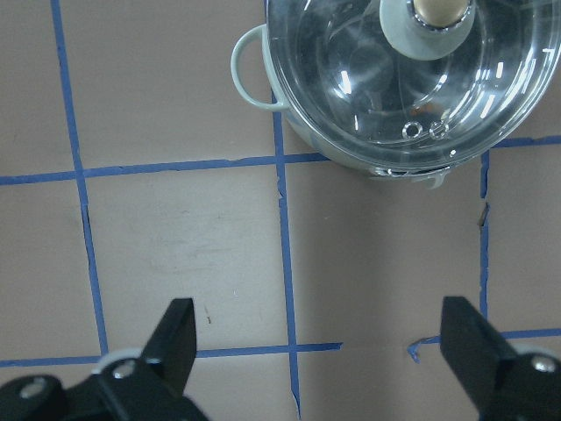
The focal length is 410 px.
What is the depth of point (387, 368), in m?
0.518
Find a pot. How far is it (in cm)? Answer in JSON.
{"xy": [394, 79], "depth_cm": 41.8}
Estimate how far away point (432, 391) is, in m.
0.523
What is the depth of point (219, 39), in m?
0.458
